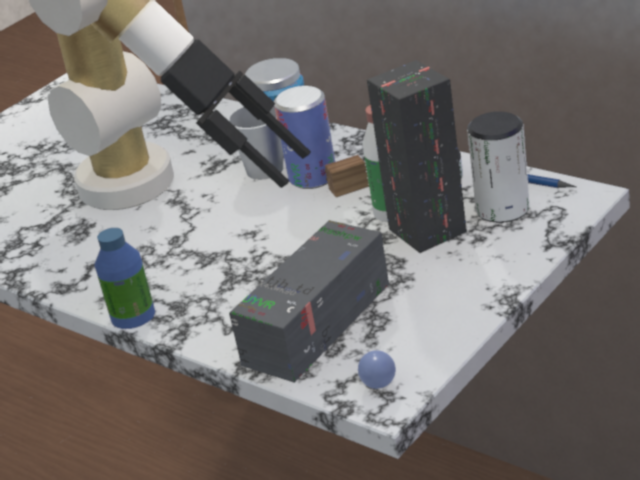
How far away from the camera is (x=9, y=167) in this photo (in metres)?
1.934

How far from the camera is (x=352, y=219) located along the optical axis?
1671 mm

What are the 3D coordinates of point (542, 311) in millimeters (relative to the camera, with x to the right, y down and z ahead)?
(373, 120, 2226)

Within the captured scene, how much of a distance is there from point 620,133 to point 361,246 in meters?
0.623

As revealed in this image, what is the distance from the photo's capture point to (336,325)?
146.0cm

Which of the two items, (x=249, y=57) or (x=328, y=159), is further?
(x=249, y=57)

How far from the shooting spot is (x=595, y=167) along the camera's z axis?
1998mm

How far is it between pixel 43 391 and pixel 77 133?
127.8 centimetres

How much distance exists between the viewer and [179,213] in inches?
68.87

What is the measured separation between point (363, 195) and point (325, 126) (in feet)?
0.333

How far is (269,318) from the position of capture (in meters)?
1.392

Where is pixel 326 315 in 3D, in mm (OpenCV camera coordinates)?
(7, 82, 1439)

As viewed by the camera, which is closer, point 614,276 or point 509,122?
point 509,122

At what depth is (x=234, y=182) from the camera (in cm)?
179.6

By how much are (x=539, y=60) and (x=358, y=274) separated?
633mm

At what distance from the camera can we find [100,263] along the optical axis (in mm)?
1509

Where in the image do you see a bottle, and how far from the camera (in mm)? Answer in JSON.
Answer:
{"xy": [123, 281], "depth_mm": 1510}

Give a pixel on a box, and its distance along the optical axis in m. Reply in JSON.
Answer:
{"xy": [309, 300], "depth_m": 1.409}

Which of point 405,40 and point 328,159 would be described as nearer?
point 328,159
